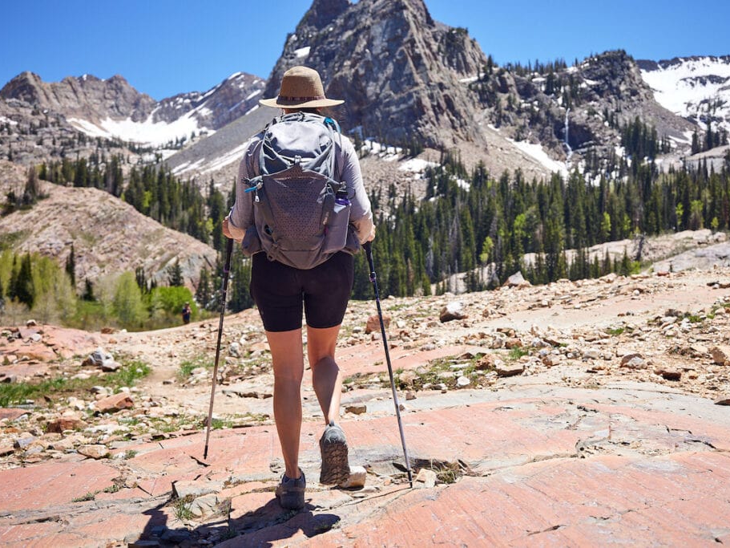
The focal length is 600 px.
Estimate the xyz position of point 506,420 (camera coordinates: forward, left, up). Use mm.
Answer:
(4665, -1108, -1151)

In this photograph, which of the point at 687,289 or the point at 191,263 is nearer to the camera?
the point at 687,289

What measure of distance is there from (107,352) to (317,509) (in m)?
10.2

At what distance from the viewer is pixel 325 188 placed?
10.5 feet

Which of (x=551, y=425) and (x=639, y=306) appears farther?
(x=639, y=306)

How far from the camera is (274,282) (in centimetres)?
330

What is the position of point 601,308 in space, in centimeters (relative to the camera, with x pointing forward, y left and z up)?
(1124, -449, -65)

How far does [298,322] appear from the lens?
11.4 feet

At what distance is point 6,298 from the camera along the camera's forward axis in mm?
40233

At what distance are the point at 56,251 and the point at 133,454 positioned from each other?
65.5m

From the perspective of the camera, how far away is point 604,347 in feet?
25.7

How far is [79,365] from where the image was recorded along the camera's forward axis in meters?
11.1

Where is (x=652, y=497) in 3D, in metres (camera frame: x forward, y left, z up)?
(2.96, -1.44, -1.12)

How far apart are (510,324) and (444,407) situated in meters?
5.55

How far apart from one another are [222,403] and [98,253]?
6244cm

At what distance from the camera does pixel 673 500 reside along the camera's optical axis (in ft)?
9.53

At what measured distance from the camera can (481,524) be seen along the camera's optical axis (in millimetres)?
2800

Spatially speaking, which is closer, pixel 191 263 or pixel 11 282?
pixel 11 282

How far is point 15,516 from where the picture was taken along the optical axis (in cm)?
360

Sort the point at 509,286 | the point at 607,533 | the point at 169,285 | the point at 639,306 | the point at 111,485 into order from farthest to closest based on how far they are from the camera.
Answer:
the point at 169,285 > the point at 509,286 > the point at 639,306 > the point at 111,485 > the point at 607,533

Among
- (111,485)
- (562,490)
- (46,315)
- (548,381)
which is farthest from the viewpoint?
(46,315)

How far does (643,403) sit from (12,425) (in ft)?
20.6

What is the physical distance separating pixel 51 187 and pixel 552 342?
7424 cm
